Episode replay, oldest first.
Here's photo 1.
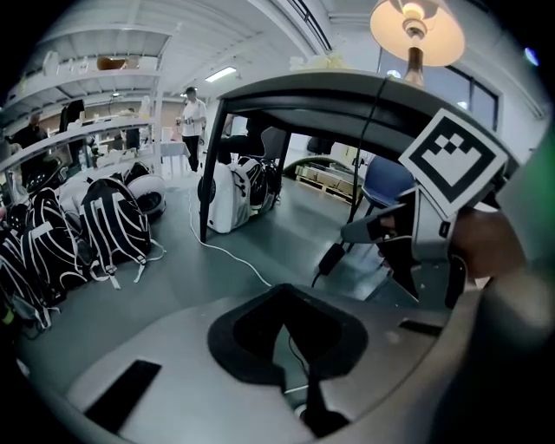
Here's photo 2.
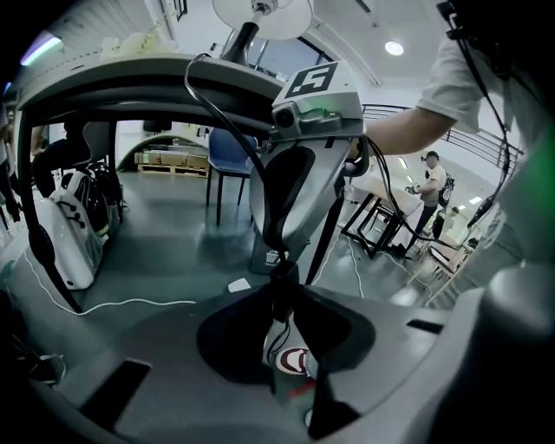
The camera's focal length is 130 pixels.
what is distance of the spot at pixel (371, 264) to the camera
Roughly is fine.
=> 112 centimeters.
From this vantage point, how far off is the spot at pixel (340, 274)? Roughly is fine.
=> 90 centimeters.
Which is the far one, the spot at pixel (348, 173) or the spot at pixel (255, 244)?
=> The spot at pixel (255, 244).
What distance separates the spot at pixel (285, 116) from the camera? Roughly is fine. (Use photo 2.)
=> 11 centimeters.
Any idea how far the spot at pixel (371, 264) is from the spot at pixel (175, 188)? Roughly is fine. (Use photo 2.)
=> 225 centimeters.
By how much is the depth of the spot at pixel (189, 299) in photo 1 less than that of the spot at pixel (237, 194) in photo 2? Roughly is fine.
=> 113 centimeters.
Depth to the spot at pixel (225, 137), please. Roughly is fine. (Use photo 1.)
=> 120 centimeters.
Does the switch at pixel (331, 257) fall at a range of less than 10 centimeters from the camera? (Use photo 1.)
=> No.
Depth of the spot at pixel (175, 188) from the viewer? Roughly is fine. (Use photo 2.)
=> 123 centimeters.
